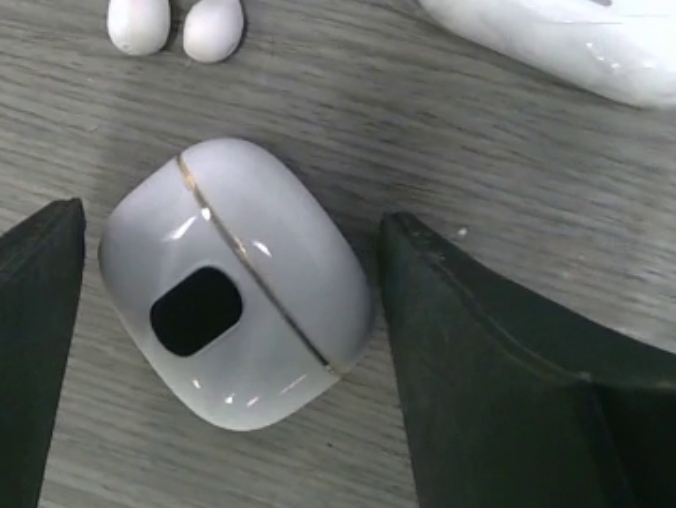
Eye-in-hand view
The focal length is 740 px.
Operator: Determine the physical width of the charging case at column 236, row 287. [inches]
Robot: About 1.7in
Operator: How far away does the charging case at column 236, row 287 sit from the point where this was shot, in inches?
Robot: About 5.2in
